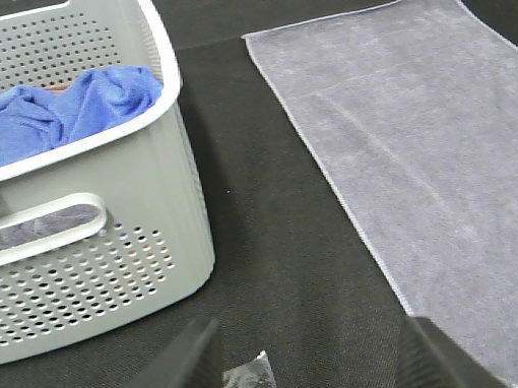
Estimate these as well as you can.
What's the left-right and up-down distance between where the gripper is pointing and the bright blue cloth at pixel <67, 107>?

left 221 millimetres, up 4 millimetres

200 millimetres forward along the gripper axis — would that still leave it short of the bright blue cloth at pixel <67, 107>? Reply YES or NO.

YES

